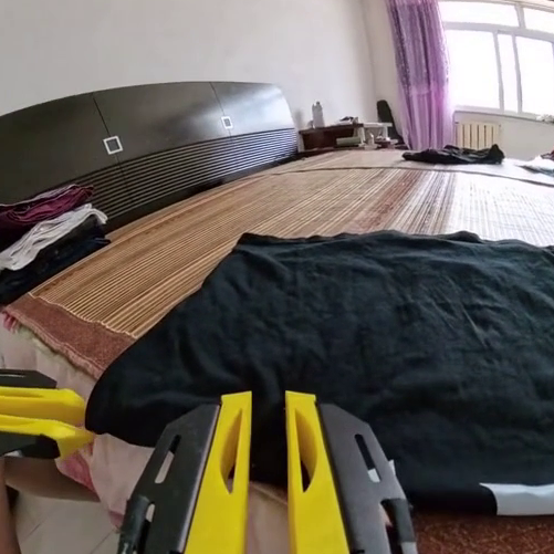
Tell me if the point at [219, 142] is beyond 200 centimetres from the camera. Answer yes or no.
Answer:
yes
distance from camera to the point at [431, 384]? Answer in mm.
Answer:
288 millimetres
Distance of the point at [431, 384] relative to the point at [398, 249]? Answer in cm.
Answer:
38.4 centimetres
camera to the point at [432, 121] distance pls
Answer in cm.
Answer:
496.9 centimetres
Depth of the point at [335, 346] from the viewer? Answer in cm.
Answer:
37.2 centimetres
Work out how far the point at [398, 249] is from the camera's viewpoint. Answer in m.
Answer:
0.623 metres
